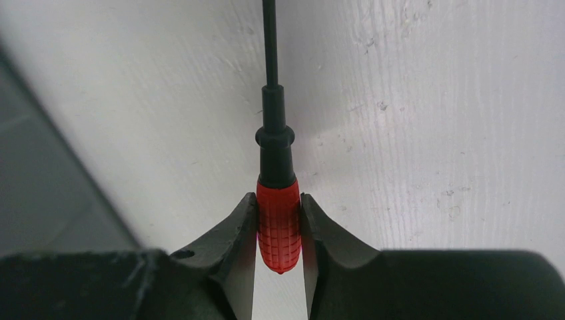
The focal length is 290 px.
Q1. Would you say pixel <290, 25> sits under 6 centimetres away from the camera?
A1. No.

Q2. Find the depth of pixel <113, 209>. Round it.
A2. 23 centimetres.

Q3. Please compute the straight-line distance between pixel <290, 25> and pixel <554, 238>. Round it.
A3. 23 centimetres.

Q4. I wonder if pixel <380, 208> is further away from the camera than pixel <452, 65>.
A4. Yes.

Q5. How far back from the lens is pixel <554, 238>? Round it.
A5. 20 centimetres.

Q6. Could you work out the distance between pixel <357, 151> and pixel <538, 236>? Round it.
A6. 15 centimetres.

